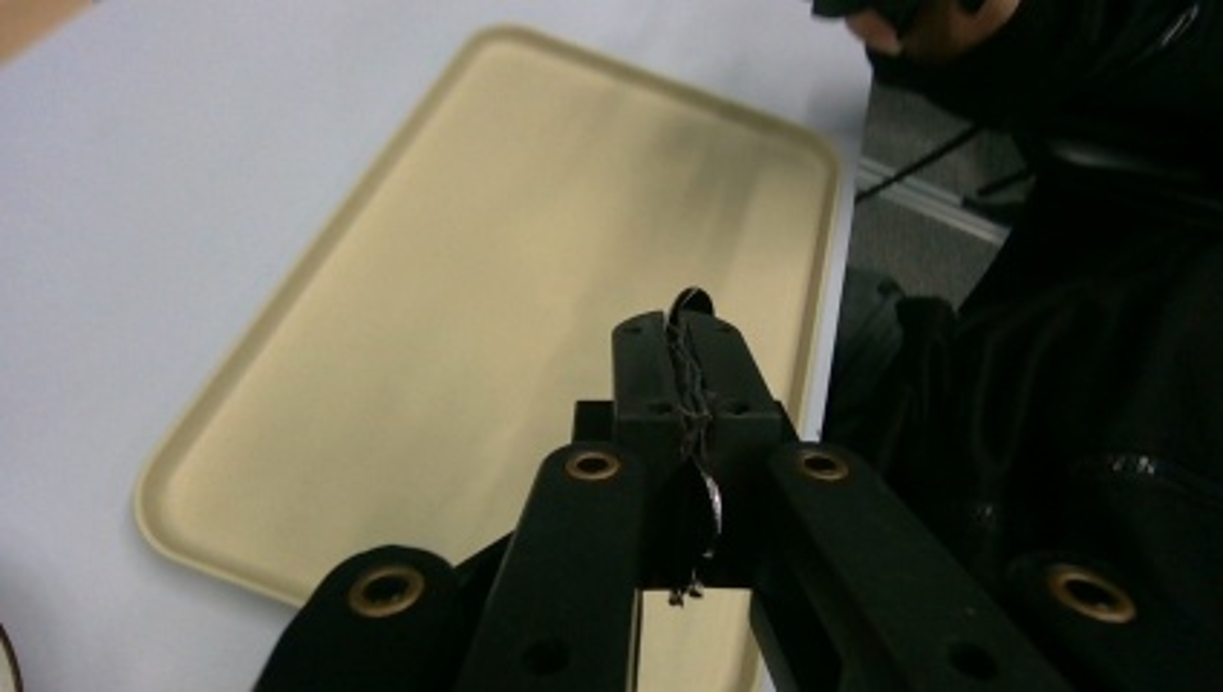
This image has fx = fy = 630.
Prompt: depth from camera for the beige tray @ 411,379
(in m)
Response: 0.302 metres.

